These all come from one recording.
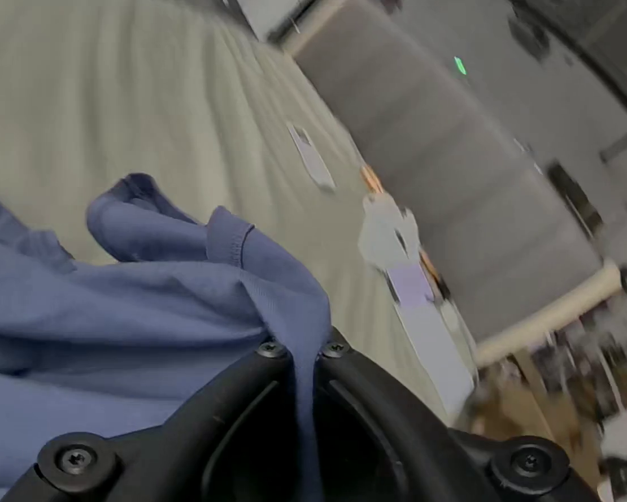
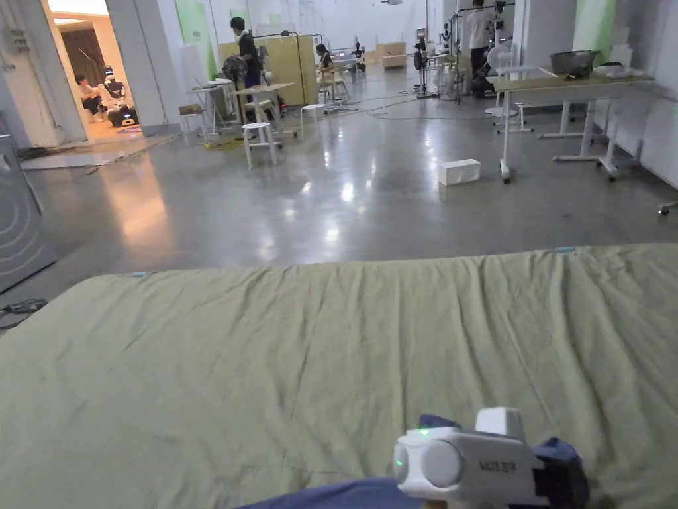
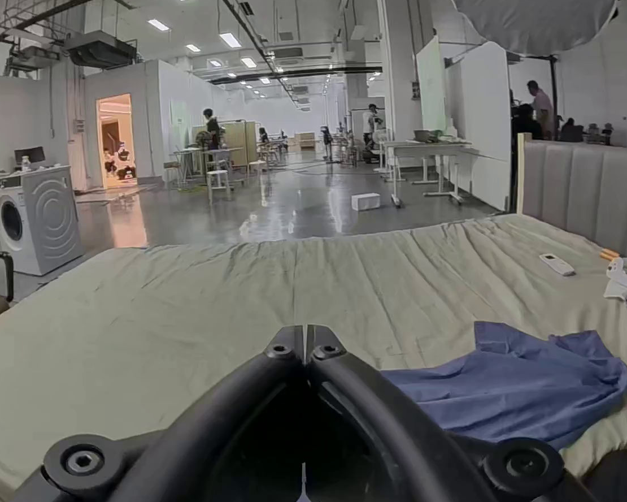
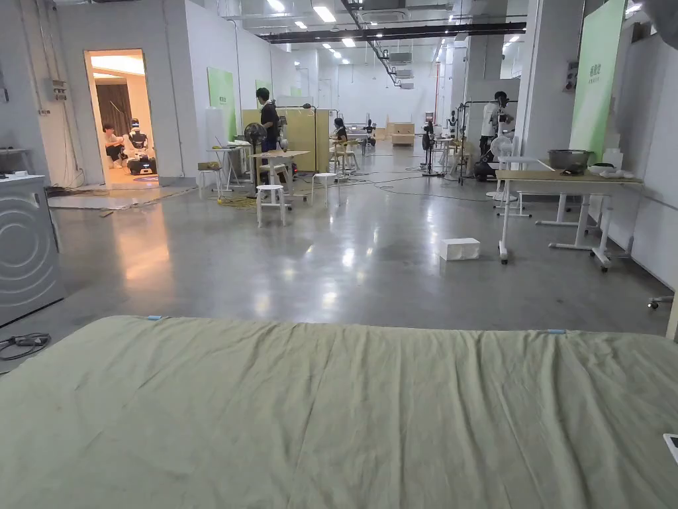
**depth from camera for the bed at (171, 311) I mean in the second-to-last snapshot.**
~0.795m.

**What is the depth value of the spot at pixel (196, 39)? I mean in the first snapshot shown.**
~0.579m.

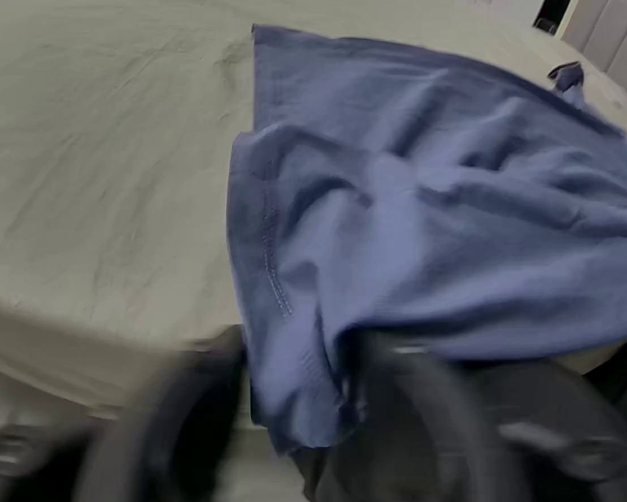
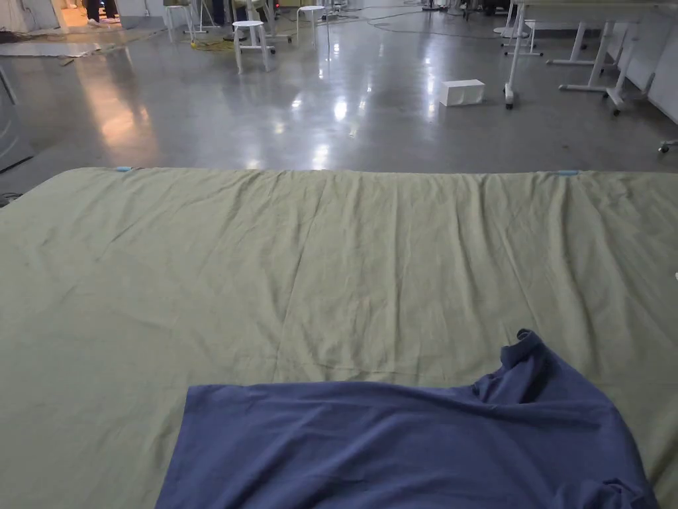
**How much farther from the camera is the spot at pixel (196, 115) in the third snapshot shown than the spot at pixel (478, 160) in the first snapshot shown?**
6.676m.

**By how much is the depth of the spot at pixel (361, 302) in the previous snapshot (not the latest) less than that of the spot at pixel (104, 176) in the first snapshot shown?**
0.140m.

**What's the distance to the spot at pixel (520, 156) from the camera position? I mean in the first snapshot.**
~0.601m.

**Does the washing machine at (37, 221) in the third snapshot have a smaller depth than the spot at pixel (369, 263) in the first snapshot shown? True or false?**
False.

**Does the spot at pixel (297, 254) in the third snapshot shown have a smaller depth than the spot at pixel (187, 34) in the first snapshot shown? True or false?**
False.

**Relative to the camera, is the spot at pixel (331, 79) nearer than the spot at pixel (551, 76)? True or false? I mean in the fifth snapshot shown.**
True.

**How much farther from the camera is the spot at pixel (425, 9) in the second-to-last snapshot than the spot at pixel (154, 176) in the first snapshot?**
0.177m.

